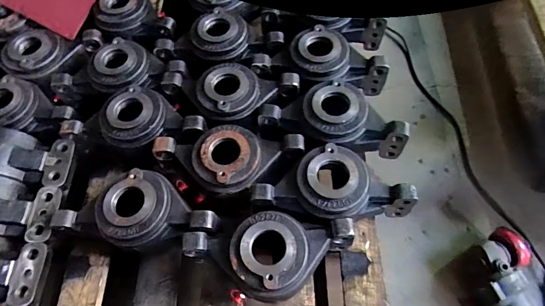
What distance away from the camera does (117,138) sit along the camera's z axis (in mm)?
556

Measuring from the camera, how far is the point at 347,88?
0.56 metres

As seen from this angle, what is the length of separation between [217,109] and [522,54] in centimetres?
65.6

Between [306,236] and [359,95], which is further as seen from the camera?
[359,95]

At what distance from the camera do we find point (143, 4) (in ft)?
2.29

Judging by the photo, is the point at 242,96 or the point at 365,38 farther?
the point at 365,38

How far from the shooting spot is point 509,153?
0.69m

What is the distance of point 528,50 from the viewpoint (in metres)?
0.76

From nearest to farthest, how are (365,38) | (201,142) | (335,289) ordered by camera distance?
1. (201,142)
2. (335,289)
3. (365,38)

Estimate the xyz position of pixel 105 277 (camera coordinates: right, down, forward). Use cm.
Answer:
(-25.0, 18.7, 55.4)

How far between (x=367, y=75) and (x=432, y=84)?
242 mm

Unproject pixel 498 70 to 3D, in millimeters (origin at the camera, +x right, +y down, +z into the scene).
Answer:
(459, -167, 748)

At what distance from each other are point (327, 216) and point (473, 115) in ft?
1.58

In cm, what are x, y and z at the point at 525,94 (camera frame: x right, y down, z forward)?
(49.0, -11.4, 71.5)

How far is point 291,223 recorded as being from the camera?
0.48m

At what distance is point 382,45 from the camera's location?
809mm

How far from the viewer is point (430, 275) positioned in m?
0.60

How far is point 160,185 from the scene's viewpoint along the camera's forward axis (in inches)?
20.28

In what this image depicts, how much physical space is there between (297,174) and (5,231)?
418 millimetres

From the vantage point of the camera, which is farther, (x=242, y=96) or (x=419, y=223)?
(x=419, y=223)

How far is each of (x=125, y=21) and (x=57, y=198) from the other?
1.131ft

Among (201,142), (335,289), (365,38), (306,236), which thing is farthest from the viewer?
(365,38)

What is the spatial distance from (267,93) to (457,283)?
1.412 ft
